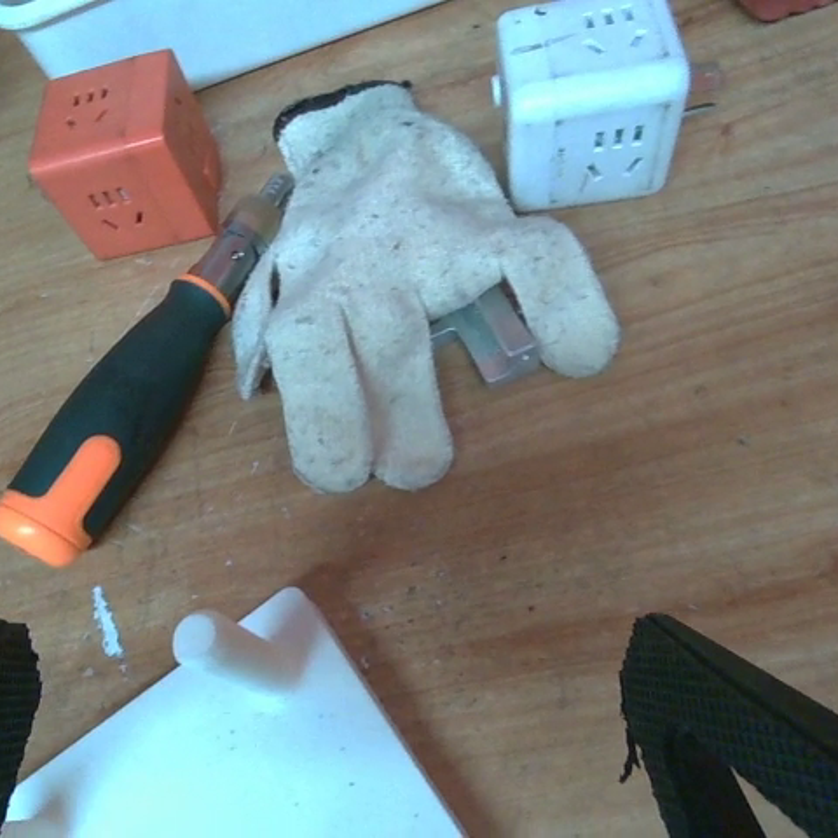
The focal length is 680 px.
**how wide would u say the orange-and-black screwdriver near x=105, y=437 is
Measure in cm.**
The orange-and-black screwdriver near x=105, y=437 measures 3.3 cm across.

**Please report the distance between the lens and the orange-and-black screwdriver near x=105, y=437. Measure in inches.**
The range from the camera to the orange-and-black screwdriver near x=105, y=437 is 9.1 in.

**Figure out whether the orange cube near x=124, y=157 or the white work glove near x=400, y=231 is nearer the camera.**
Looking at the white work glove near x=400, y=231 and the orange cube near x=124, y=157, what sits nearer the lens is the white work glove.

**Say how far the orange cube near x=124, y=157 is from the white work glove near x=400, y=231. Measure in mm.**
The orange cube near x=124, y=157 and the white work glove near x=400, y=231 are 118 mm apart.

